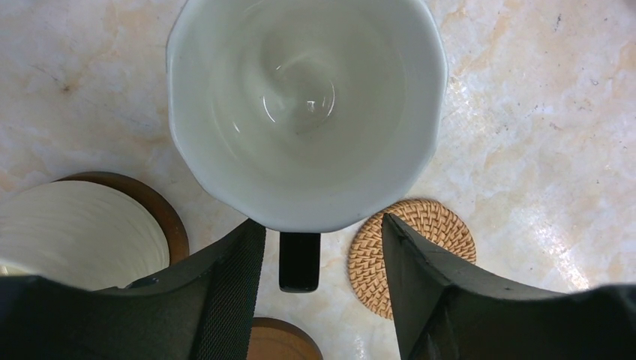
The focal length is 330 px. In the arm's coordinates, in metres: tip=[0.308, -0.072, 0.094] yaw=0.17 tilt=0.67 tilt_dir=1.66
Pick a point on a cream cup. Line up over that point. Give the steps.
Cream cup: at (75, 232)
Spot straight below the gripper: (323, 222)
Offset right in the image: about -0.119 m
Offset up in the image: about -0.007 m
Image right, in the arm's axes = (cos(yaw), sin(yaw)) = (cos(0.17), sin(0.17)) = (0.986, 0.169)
Image up, in the arm's axes = (-sin(yaw), cos(yaw)) = (-0.169, 0.986)
Move = offset right * image right + offset up * image up = -0.119 * (0.986, 0.169) + (-0.007) * (-0.169, 0.986) = (-0.116, -0.027) m
New position = tip + move = (0.308, -0.072) + (-0.116, -0.027) = (0.192, -0.099) m
Distance to move = sqrt((-0.116)^2 + (-0.027)^2) = 0.119 m
Lined up before moving (within 0.02 m)? 0.119 >= 0.02, so no
